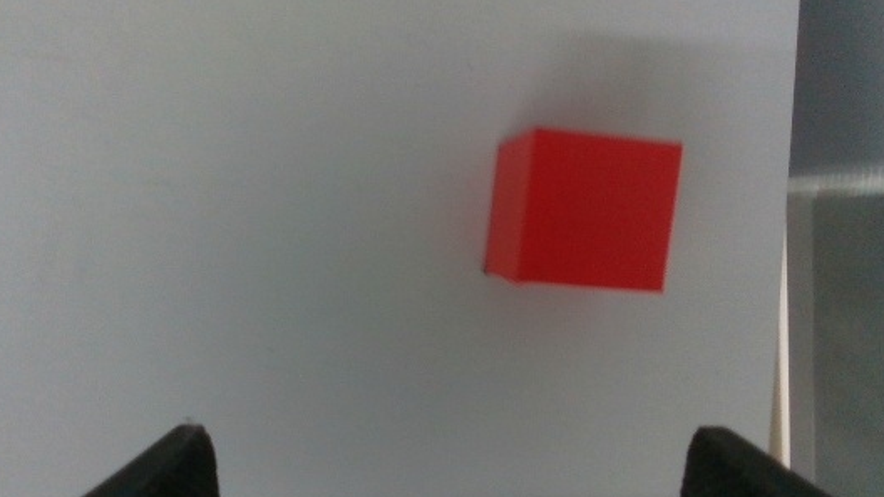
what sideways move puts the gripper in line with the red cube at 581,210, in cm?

right: 4.8 centimetres

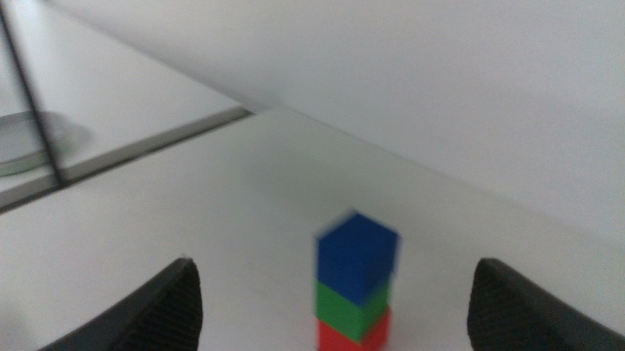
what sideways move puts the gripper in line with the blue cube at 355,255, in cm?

right: 2.5 centimetres

